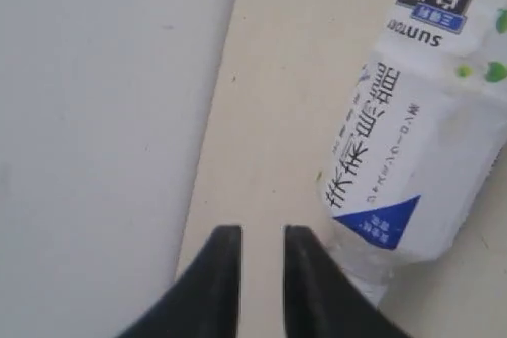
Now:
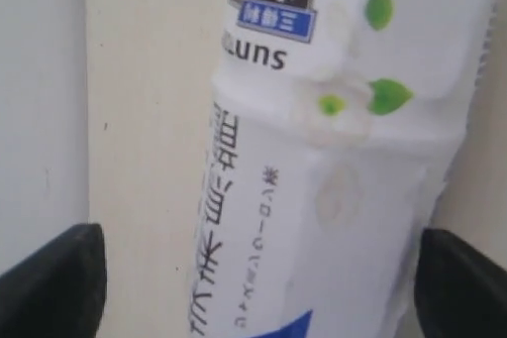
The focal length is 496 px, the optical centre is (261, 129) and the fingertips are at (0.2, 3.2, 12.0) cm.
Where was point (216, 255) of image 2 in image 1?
[361, 157]
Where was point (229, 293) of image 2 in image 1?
[366, 180]
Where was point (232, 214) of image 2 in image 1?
[379, 131]
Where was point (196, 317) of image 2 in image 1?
[337, 196]
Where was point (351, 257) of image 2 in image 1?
[452, 166]
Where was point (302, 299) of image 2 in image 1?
[417, 186]
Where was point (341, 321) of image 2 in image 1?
[436, 205]
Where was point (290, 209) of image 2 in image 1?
[423, 130]
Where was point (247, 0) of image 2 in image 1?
[422, 5]
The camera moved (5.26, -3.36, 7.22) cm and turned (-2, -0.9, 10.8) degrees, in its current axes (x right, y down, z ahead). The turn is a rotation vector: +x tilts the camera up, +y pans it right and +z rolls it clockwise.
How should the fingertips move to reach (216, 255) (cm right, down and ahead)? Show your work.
Match in image 1: (361, 157)
Lens distortion: small
With the camera's turn undone = (361, 157) rotated by (2, 0.9, -10.8) degrees = (371, 120)
Shift in x = 371 − 216 = 155 px
Pixels from centre = 371 − 261 = 110 px
Depth = (focal length × move right − pixels from centre × move ahead) / shift = (496 × 5.26 − 110 × 7.22) / 155 = (2608.96 − 794.2) / 155 = 1814.76 / 155 = 11.7 cm
Right of the camera = (x − centre x) × depth / focal length = (216 − 261) × 11.7 / 496 = -1.1 cm
Down from the camera = (y − centre y) × depth / focal length = (255 − 129) × 11.7 / 496 = 3.0 cm
Offset = (right, down, depth) − fingertips = (-1.1, 3.0, 11.7) − (0.2, 3.2, 12.0) = (-1.3, -0.2, -0.3) cm
Would the fingertips close on that exact spot? yes
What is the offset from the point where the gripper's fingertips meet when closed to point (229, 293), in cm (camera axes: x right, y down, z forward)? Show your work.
Match in image 1: (366, 180)
Lens distortion: small
With the camera's turn undone = (366, 180) rotated by (2, 0.9, -10.8) degrees = (380, 142)
Shift in x = 380 − 229 = 151 px
Pixels from centre = 380 − 261 = 119 px
Depth = (focal length × move right − pixels from centre × move ahead) / shift = (496 × 5.26 − 119 × 7.22) / 151 = (2608.96 − 859.18) / 151 = 1749.78 / 151 = 11.6 cm
Right of the camera = (x − centre x) × depth / focal length = (229 − 261) × 11.6 / 496 = -0.7 cm
Down from the camera = (y − centre y) × depth / focal length = (293 − 129) × 11.6 / 496 = 3.8 cm
Offset = (right, down, depth) − fingertips = (-0.7, 3.8, 11.6) − (0.2, 3.2, 12.0) = (-0.9, 0.6, -0.4) cm
Would the fingertips close on that exact spot? yes
